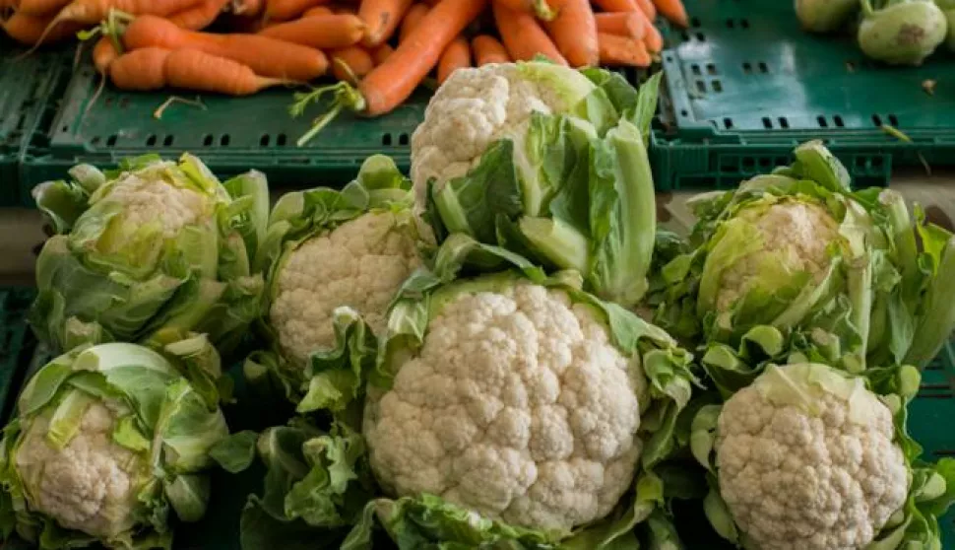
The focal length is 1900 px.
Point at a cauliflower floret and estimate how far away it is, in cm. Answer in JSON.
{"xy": [512, 411], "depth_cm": 110.6}
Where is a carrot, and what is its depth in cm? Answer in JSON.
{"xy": [231, 49], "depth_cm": 171.2}
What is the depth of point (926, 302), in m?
1.214
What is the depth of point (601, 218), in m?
1.150
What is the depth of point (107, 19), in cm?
172.5
